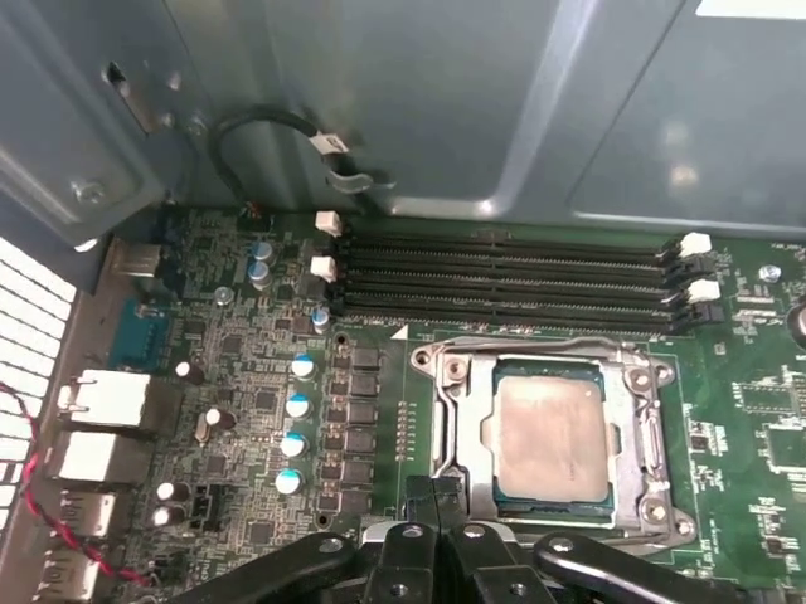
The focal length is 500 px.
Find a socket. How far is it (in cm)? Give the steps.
Position in the image: (549, 441)
Edges: (432, 445), (663, 445)
Span in the image = 663 - 432 = 231 px
True span ~ 8.3 cm
Depth = focal length * true span / span in the image = 500 * 8.3 / 231 = 18.0 cm
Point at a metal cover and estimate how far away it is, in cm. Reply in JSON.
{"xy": [655, 436], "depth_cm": 18.0}
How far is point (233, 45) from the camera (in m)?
0.142
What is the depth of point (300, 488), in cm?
17.5
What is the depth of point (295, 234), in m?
0.214
